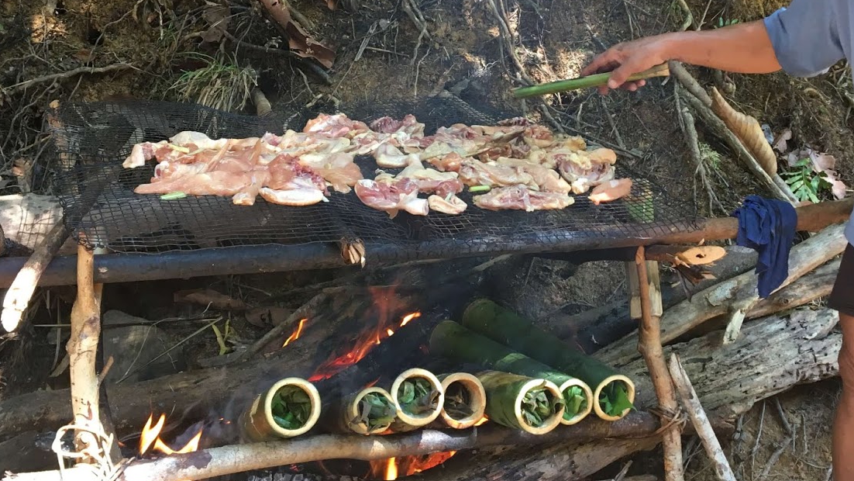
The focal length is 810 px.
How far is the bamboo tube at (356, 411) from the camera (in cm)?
306.6
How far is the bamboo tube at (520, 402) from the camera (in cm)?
323.8
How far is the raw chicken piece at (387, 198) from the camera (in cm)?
341.6
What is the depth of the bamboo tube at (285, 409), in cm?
301.4
